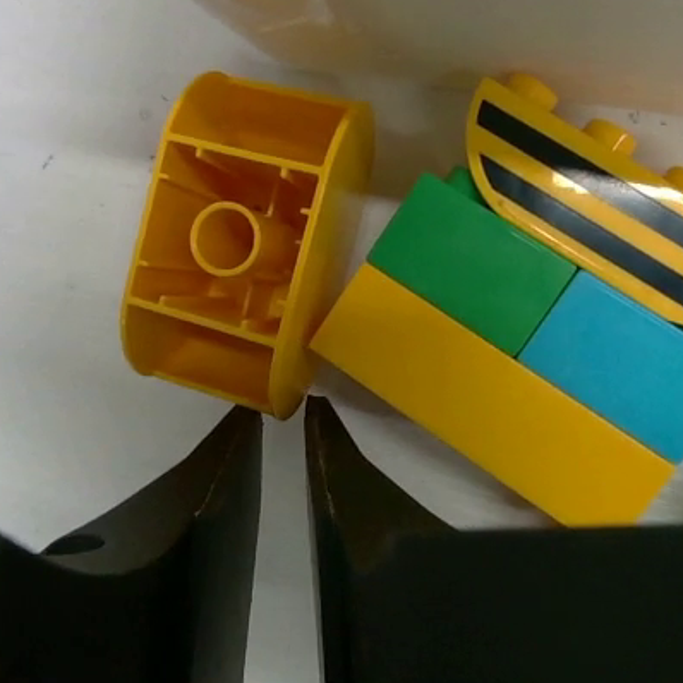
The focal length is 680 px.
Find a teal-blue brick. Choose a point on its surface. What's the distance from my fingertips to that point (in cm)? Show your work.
Where the fingertips would meet: at (283, 413), depth ≈ 14.9 cm
Teal-blue brick: at (656, 381), depth ≈ 11.2 cm
Ahead = object depth − fingertip depth = 11.2 − 14.9 = -3.7 cm
Right of the fingertips ≈ 6.3 cm
Down from the fingertips ≈ -1.0 cm
Straight-line distance = √(ahead² + right² + down²) = √((-3.7)² + 6.3² + (-1.0)²) = 7.4 cm
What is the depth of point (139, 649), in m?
0.05
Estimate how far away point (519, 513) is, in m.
0.15
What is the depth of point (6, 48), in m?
0.17
